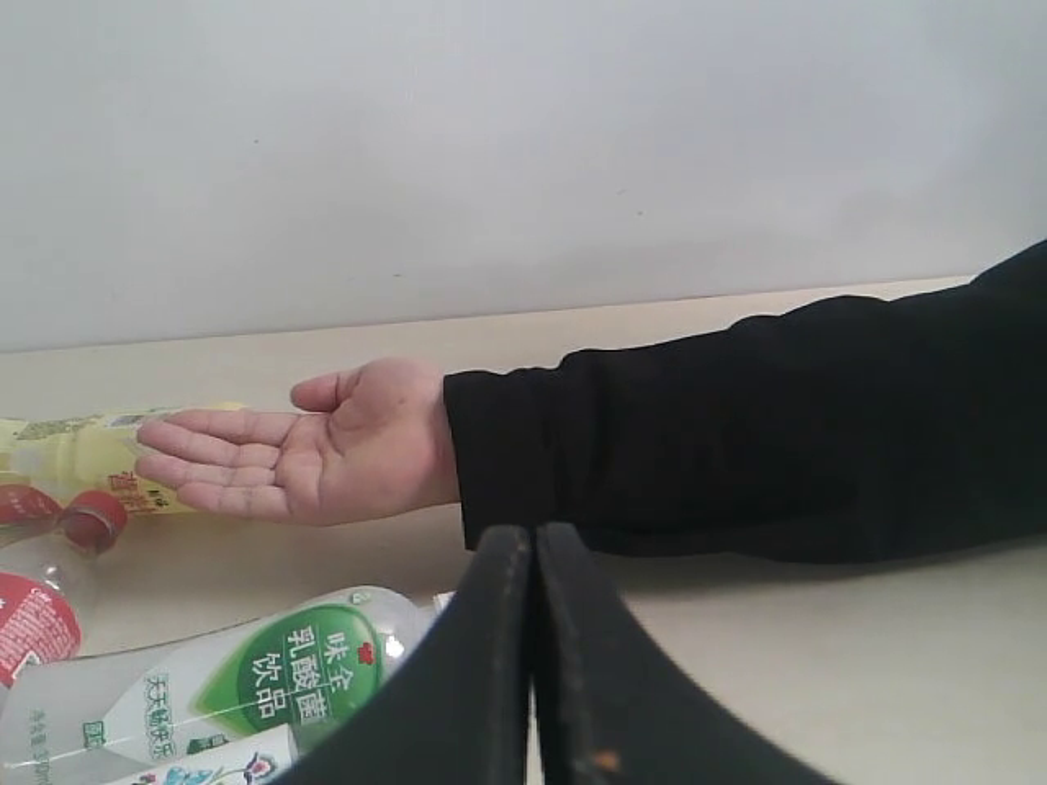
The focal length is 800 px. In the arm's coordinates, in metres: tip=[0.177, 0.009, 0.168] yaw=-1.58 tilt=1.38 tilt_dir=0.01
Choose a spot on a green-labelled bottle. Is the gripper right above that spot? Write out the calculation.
Green-labelled bottle: pixel (247, 679)
Where the gripper would land: below the picture
Offset right in the picture ≈ -0.108 m
Offset up in the picture ≈ 0.100 m
Picture right, in the arm's axes = (cos(yaw), sin(yaw)) = (cos(-1.58), sin(-1.58)) = (-0.009, -1.000)
Picture up, in the arm's axes = (-sin(yaw), cos(yaw)) = (1.000, -0.009)
Move = offset right · picture right + offset up · picture up = -0.108 · (-0.009, -1.000) + 0.100 · (1.000, -0.009) = (0.101, 0.107) m
New position = tip + move = (0.177, 0.009) + (0.101, 0.107) = (0.278, 0.116) m
Distance to move = √(0.101² + 0.107²) = 0.147 m
Lined up (within 0.02 m)? 0.147 ≥ 0.02, so no
